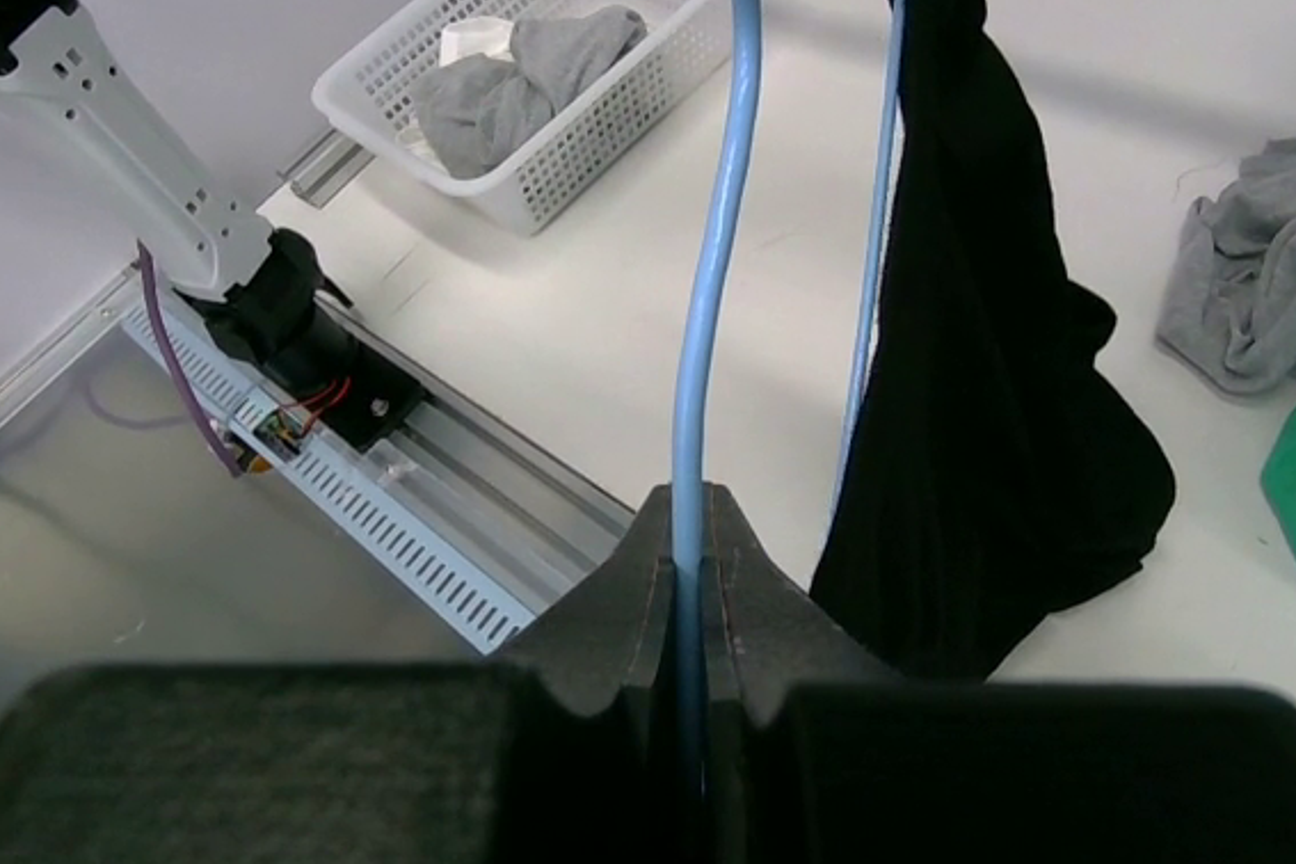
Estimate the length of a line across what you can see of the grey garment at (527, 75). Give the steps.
Actual span ≈ 21.1 cm
Edge pixels: (428, 142), (628, 9)
Apparent span = √((628 - 428)² + (142 - 9)²) = 240 px
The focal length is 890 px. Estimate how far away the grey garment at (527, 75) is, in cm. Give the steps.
Depth = focal length × actual span / apparent span = 890 × 21.1 / 240 = 78.2 cm
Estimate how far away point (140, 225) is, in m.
0.541
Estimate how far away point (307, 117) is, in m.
0.935
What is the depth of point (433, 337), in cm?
73.4
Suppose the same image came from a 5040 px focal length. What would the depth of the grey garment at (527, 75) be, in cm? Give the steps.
Depth = focal length × actual span / apparent span = 5040 × 21.1 / 240 = 443.1 cm
